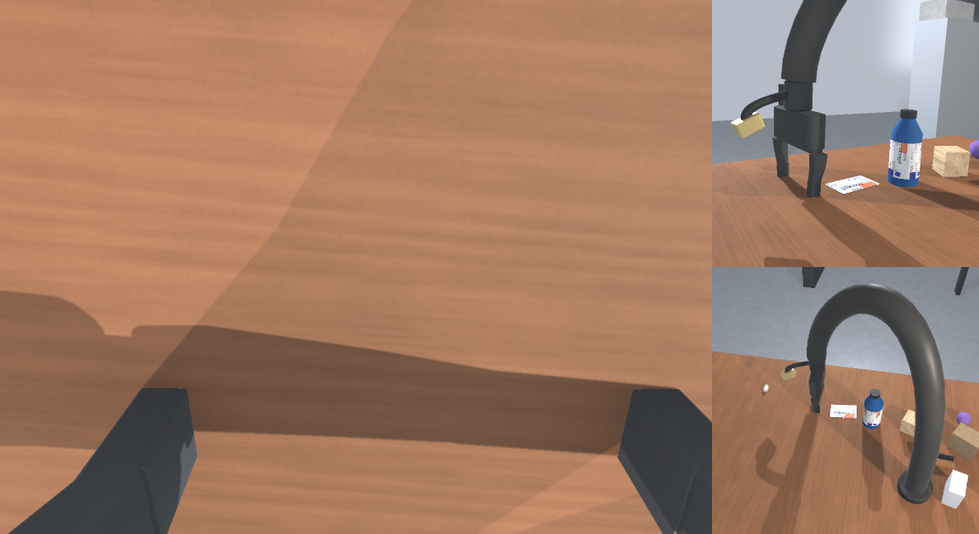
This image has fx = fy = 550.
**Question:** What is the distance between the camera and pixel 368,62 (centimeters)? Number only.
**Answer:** 9.6

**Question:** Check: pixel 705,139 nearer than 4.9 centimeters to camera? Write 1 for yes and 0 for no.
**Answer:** 0

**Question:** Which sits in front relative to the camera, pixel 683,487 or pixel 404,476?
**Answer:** pixel 683,487

